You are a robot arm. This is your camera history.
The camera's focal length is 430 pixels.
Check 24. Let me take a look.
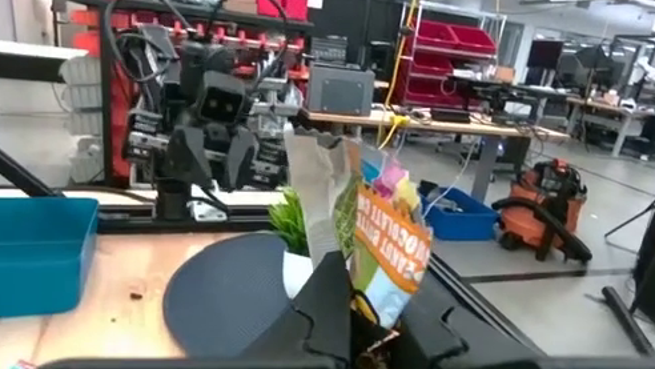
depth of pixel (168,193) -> The camera sees pixel (168,193) at a depth of 0.7 meters.
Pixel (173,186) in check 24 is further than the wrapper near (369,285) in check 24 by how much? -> From the camera, pixel (173,186) in check 24 is more distant than the wrapper near (369,285) in check 24 by 0.6 meters.
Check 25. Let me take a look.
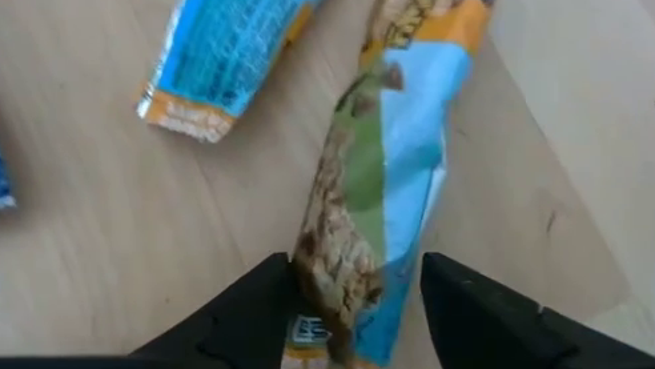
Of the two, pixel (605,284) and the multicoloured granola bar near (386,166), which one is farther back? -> Depth comparison of pixel (605,284) and the multicoloured granola bar near (386,166): the farther is pixel (605,284).
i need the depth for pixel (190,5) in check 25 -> Looking through the camera, pixel (190,5) in check 25 is about 0.1 meters away.
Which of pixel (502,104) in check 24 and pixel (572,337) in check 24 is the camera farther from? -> Of pixel (502,104) in check 24 and pixel (572,337) in check 24, the one farther from the camera is pixel (502,104) in check 24.
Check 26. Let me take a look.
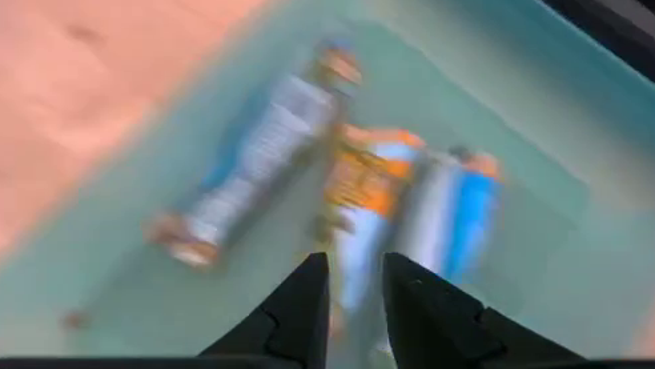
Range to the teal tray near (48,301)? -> The camera sees the teal tray near (48,301) at a depth of 0.2 meters.
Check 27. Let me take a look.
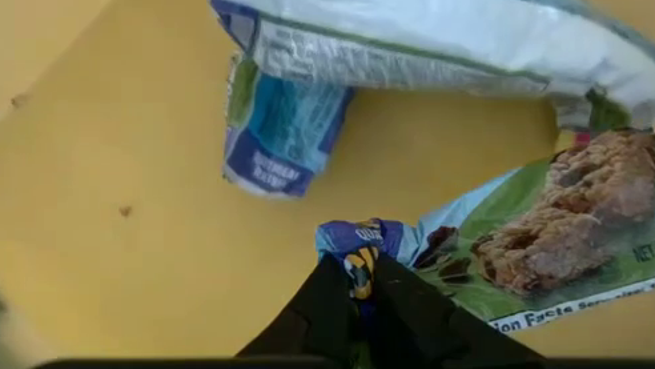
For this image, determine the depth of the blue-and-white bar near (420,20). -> The estimated depth of the blue-and-white bar near (420,20) from the camera is 0.1 meters.
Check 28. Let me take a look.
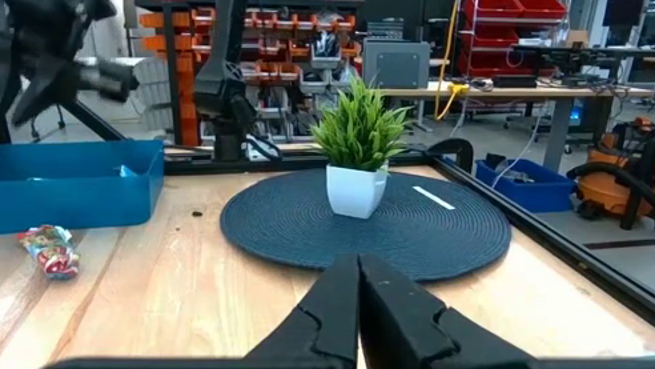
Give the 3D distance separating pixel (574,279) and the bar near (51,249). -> The real-world distance between pixel (574,279) and the bar near (51,249) is approximately 0.5 meters.
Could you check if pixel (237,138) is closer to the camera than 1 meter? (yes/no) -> yes
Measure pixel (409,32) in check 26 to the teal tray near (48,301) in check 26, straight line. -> The real-world distance between pixel (409,32) in check 26 and the teal tray near (48,301) in check 26 is approximately 0.2 meters.
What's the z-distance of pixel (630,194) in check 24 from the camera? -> Pixel (630,194) in check 24 is at a depth of 4.4 meters.
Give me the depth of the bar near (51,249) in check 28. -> Along the camera's viewing axis, the bar near (51,249) in check 28 is 0.4 meters out.
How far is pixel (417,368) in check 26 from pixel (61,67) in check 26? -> A string stretched from pixel (417,368) in check 26 to pixel (61,67) in check 26 would measure 0.2 meters.
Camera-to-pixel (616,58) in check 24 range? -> Pixel (616,58) in check 24 is at a depth of 5.5 meters.
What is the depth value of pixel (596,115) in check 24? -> Pixel (596,115) in check 24 sits 5.8 meters from the camera.
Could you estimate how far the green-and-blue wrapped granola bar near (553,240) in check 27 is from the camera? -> From the look of it, the green-and-blue wrapped granola bar near (553,240) in check 27 is 0.1 meters from the camera.
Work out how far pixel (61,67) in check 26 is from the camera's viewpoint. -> In camera coordinates, pixel (61,67) in check 26 has a depth of 0.2 meters.
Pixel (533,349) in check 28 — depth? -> From the lens, pixel (533,349) in check 28 is about 0.3 meters away.
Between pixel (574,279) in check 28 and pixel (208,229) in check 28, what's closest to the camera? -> Of pixel (574,279) in check 28 and pixel (208,229) in check 28, the shallower in depth is pixel (574,279) in check 28.
